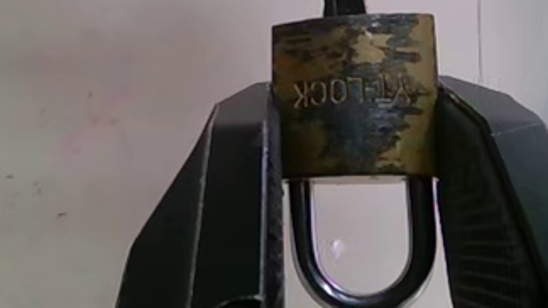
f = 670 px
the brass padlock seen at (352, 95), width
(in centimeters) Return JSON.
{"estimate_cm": 2.2}

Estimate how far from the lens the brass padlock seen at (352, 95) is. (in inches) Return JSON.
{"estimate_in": 3.5}

